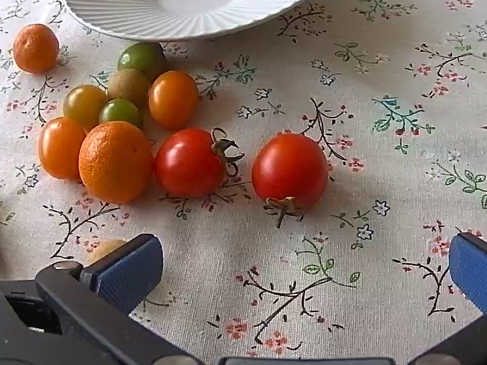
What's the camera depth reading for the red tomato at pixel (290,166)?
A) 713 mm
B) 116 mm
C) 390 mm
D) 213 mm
D) 213 mm
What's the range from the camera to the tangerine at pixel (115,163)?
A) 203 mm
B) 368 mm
A) 203 mm
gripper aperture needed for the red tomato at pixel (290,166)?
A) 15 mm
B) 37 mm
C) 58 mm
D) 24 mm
B) 37 mm
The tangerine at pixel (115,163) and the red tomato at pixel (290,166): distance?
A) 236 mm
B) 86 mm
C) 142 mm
B) 86 mm
